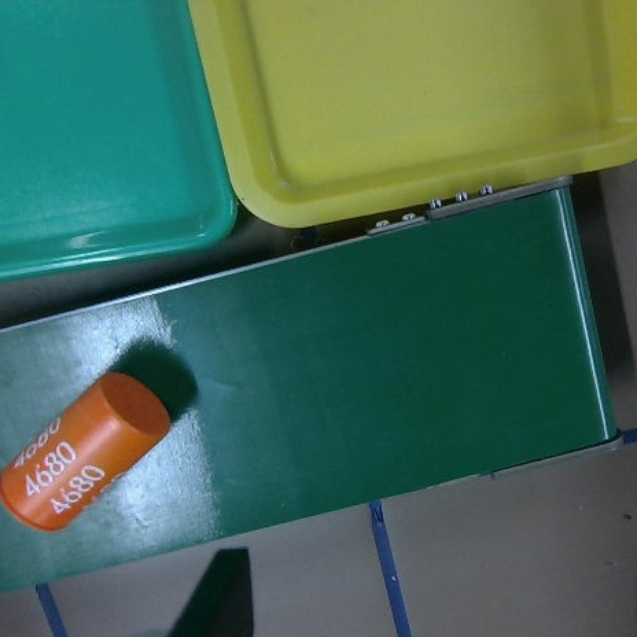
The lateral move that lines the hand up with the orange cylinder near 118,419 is 16cm to the left.
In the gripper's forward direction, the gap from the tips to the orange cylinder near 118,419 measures 17cm.
